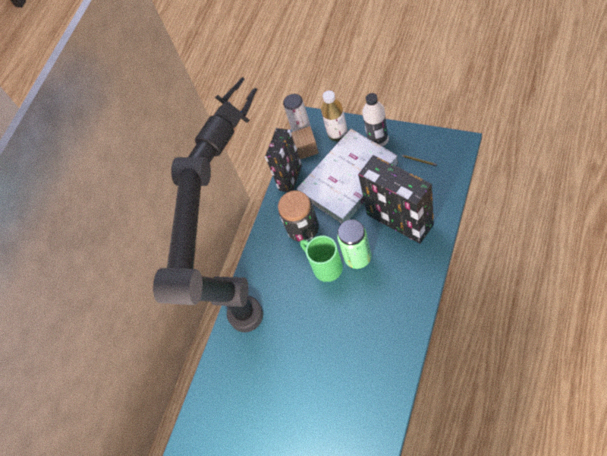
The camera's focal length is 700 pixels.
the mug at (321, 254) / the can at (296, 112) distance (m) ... 0.39
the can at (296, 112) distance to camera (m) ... 1.84
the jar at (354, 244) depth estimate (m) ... 1.62
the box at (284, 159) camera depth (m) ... 1.76
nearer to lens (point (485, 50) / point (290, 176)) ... point (290, 176)
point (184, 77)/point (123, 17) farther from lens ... point (184, 77)
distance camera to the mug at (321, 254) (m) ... 1.75
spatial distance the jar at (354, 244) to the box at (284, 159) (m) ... 0.30
